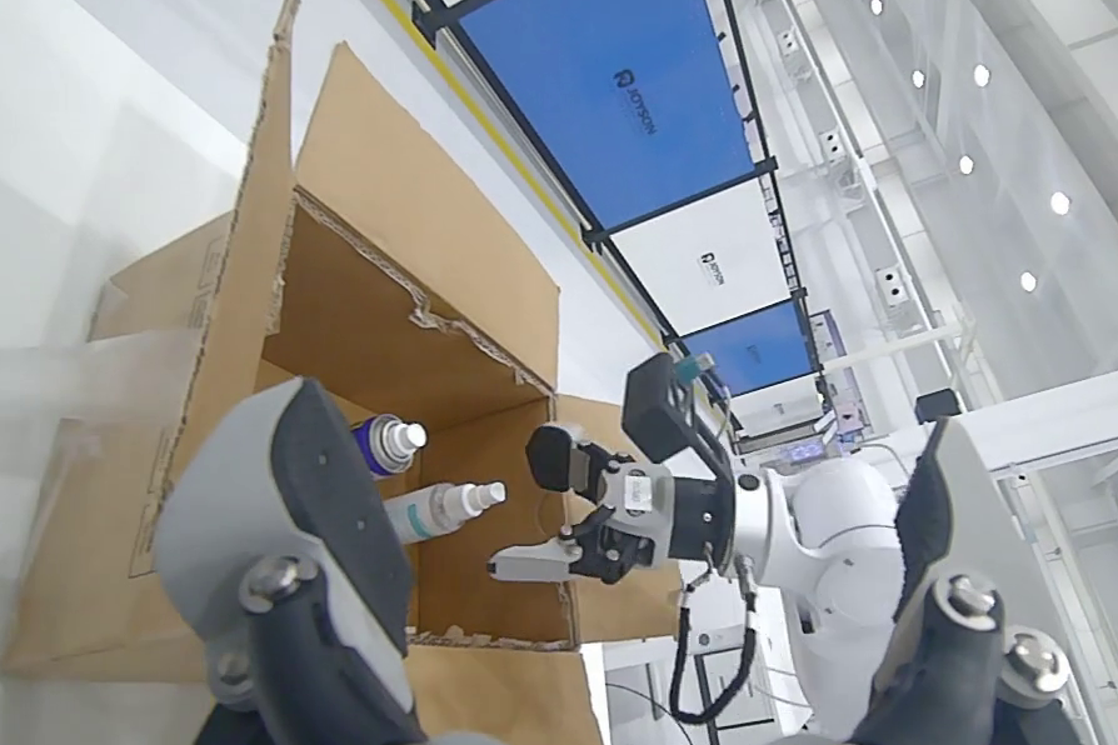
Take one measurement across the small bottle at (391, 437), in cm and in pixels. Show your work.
Actual size ≈ 4.3 cm
Opposite edges: (380, 415), (407, 469)
Size in pixels = √((407 - 380)² + (469 - 415)²) = 60 px
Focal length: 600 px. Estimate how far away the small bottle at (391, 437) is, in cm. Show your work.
Distance = focal length · actual size / size in pixels = 600 · 4.3 / 60 = 43.0 cm
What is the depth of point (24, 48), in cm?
35.0
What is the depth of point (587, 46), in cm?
250.6
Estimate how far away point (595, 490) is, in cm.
42.9
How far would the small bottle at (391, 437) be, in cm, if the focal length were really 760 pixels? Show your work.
Distance = focal length · actual size / size in pixels = 760 · 4.3 / 60 = 54.5 cm
